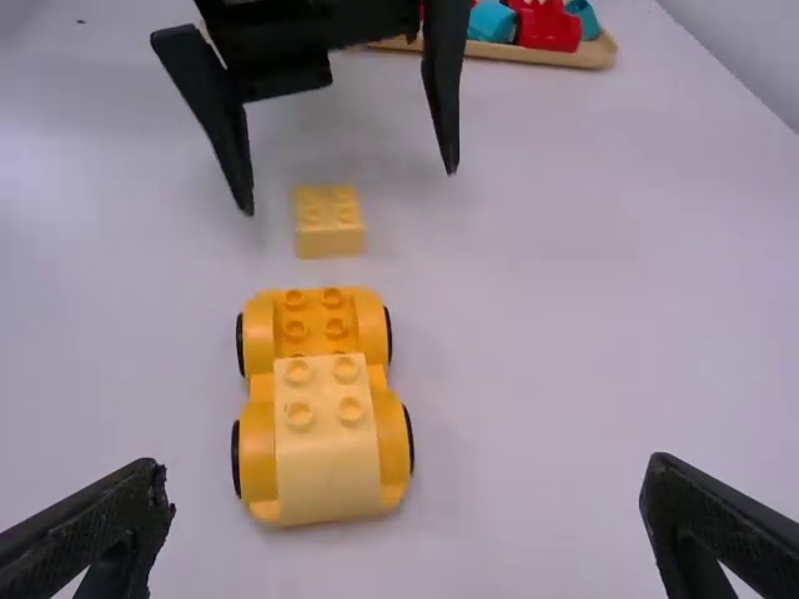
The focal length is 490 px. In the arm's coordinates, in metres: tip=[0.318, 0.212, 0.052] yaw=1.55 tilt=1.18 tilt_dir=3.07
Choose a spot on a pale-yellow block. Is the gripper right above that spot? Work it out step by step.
Pale-yellow block: at (326, 433)
Spot straight below the gripper: (368, 586)
Error right in the picture ≈ -0.018 m
Error up in the picture ≈ 0.035 m
Picture right, in the arm's axes = (cos(yaw), sin(yaw)) = (cos(1.55), sin(1.55)) = (0.021, 1.000)
Picture up, in the arm's axes = (-sin(yaw), cos(yaw)) = (-1.000, 0.021)
Move = error right × picture right + error up × picture up = -0.018 × (0.021, 1.000) + 0.035 × (-1.000, 0.021) = (-0.035, -0.017) m
New position = tip + move = (0.318, 0.212) + (-0.035, -0.017) = (0.283, 0.195) m
Length of the move = √((-0.035)² + (-0.017)²) = 0.039 m
Lined up (within 0.02 m)? 0.039 ≥ 0.02, so no
